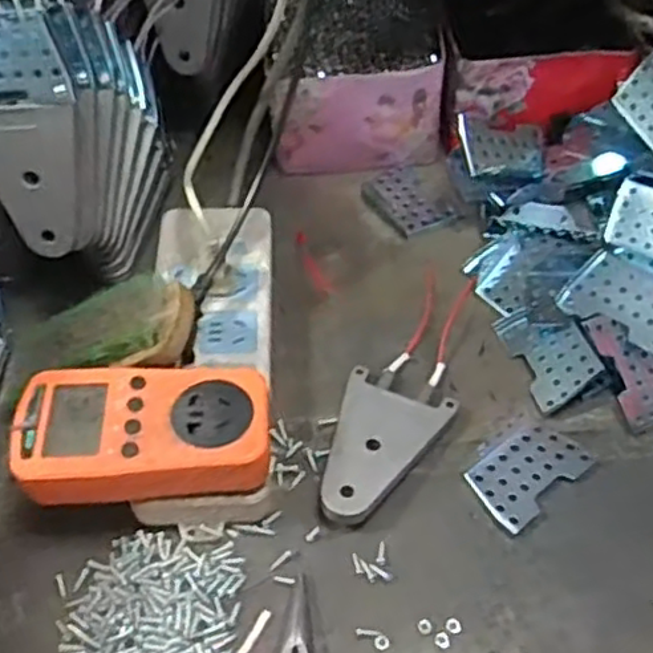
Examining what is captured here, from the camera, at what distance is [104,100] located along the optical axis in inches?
19.01

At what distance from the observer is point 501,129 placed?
23.30 inches

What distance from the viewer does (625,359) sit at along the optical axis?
482 millimetres

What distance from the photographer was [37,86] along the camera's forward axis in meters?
0.43

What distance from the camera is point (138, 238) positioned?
0.57 metres

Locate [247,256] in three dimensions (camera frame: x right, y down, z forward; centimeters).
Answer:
(-5.2, -4.6, 53.3)

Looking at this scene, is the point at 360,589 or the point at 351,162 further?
the point at 351,162

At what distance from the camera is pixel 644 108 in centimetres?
56.2

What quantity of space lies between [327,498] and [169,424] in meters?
0.10

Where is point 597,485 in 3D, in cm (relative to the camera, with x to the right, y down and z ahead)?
(15.7, 9.2, 45.1)

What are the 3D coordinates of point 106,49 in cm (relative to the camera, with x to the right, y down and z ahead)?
(-13.2, -16.6, 48.8)

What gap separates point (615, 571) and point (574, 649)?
50 mm

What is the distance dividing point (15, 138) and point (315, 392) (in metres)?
0.23

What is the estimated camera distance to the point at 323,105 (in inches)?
22.90

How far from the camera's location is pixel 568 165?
59.2 cm

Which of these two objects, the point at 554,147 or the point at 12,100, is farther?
the point at 554,147

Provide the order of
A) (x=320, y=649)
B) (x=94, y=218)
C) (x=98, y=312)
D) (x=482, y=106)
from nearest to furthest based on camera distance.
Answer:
(x=320, y=649), (x=98, y=312), (x=94, y=218), (x=482, y=106)

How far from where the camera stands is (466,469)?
1.512 feet

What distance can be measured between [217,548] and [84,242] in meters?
0.20

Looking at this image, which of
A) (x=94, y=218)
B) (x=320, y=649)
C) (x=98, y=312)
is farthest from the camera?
(x=94, y=218)

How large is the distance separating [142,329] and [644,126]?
0.38 m

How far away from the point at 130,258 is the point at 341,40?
0.23 metres

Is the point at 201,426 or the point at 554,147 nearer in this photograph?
the point at 201,426
